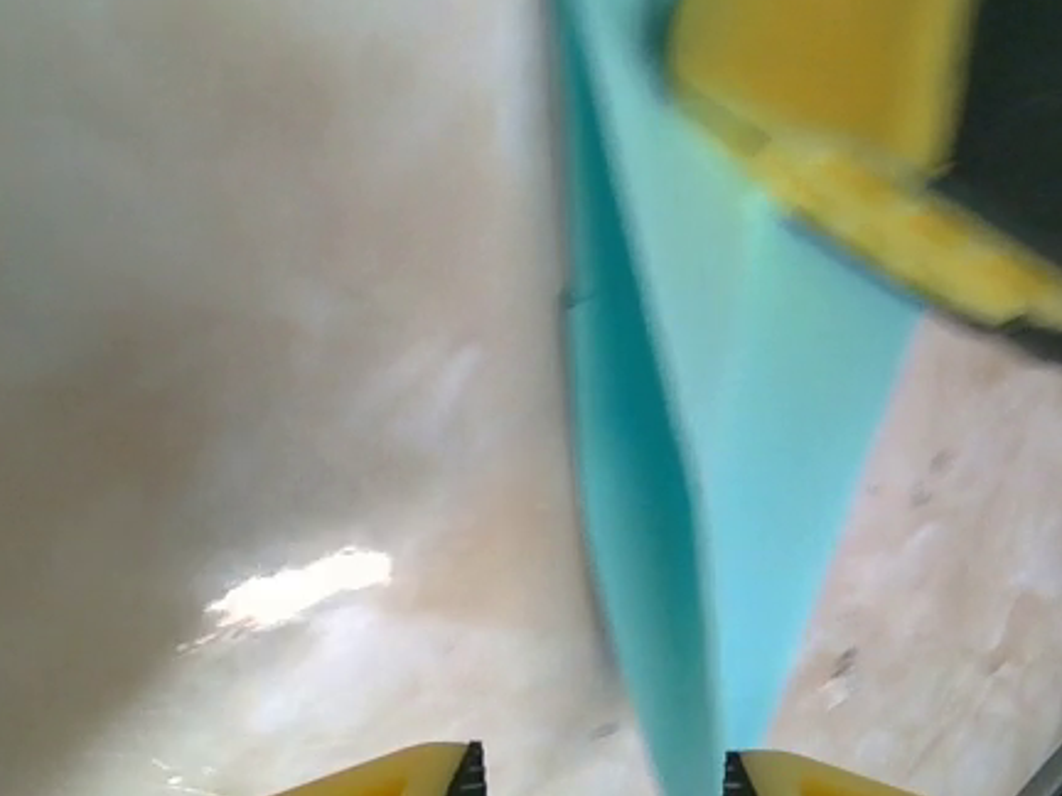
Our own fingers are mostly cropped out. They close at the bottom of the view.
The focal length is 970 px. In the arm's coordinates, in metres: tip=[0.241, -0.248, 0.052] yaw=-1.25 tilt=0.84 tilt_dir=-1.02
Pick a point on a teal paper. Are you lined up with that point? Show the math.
Teal paper: pixel (738, 357)
Where the gripper would land if it went straight down: (369, 655)
Gap right in the image ≈ 0.068 m
Gap up in the image ≈ 0.028 m
Image right, in the arm's axes = (cos(yaw), sin(yaw)) = (cos(-1.25), sin(-1.25)) = (0.315, -0.949)
Image up, in the arm's axes = (-sin(yaw), cos(yaw)) = (0.949, 0.315)
Move = gap right · image right + gap up · image up = 0.068 · (0.315, -0.949) + 0.028 · (0.949, 0.315) = (0.048, -0.056) m
New position = tip + move = (0.241, -0.248) + (0.048, -0.056) = (0.289, -0.304) m
Distance to move = √(0.048² + (-0.056)²) = 0.074 m
Lined up (within 0.02 m)? 0.074 ≥ 0.02, so no
